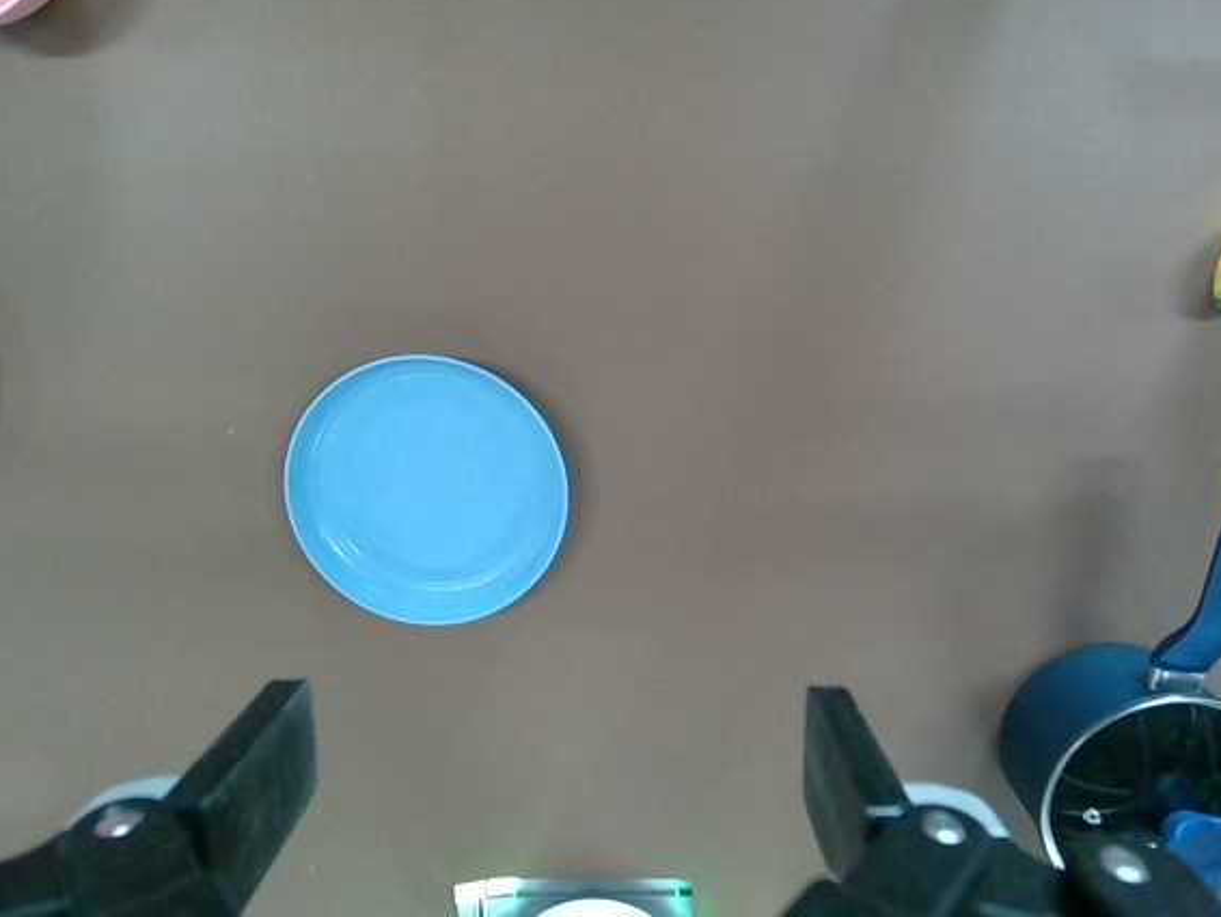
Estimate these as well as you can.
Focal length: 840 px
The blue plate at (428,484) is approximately 20 centimeters in width.
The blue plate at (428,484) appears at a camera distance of 60 centimeters.
